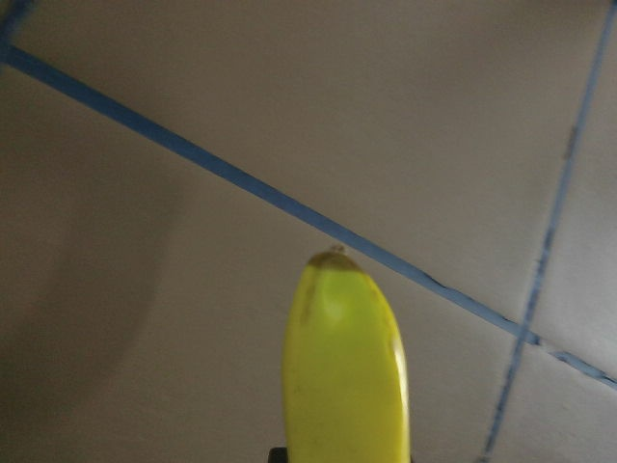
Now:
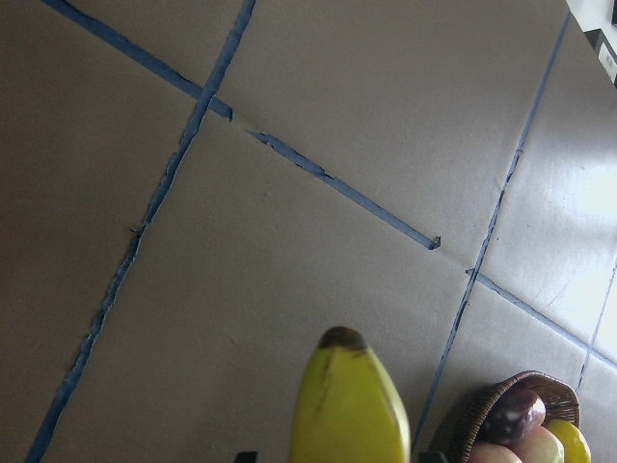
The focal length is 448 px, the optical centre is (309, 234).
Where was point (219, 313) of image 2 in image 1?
out of view
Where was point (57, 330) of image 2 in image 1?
out of view
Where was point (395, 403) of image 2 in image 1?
moved
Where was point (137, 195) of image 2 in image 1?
hidden
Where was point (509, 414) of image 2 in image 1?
out of view
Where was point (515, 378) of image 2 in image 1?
out of view
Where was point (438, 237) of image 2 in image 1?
out of view
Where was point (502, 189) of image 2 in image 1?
out of view
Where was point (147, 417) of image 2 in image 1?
out of view
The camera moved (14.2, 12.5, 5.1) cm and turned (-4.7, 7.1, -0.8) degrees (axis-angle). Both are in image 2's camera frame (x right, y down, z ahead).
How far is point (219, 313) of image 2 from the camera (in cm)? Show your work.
In image 1: out of view, so can't triangulate
Estimated depth ≈ 36.5 cm
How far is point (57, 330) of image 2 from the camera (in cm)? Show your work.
In image 1: out of view, so can't triangulate
Estimated depth ≈ 29.7 cm
